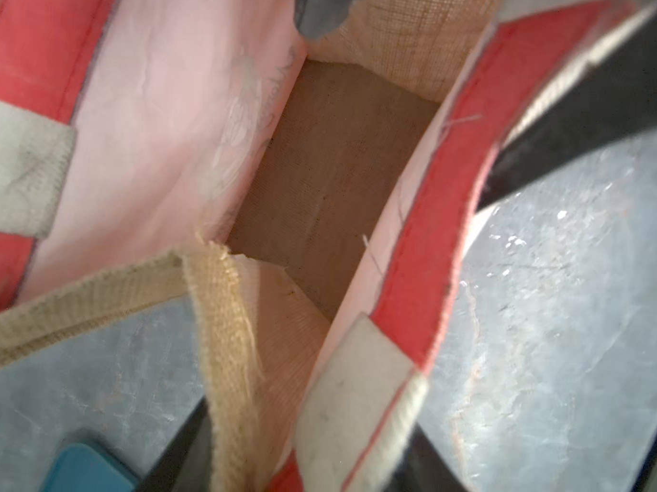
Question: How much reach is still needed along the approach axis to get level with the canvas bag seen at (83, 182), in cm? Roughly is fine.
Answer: 6 cm

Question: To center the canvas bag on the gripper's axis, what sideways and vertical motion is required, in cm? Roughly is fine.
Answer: left: 9 cm / up: 4 cm

